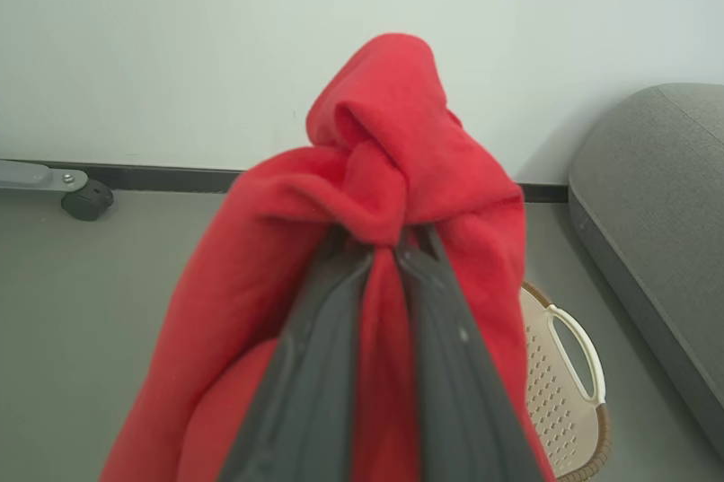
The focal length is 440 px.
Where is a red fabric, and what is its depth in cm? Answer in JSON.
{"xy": [395, 170], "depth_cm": 9.1}
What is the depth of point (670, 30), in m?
0.671
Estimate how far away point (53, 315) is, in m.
0.526
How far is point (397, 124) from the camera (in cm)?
9.2
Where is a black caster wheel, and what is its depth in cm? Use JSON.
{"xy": [87, 202], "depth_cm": 61.7}
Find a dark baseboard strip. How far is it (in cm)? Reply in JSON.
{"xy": [128, 178], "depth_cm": 68.1}
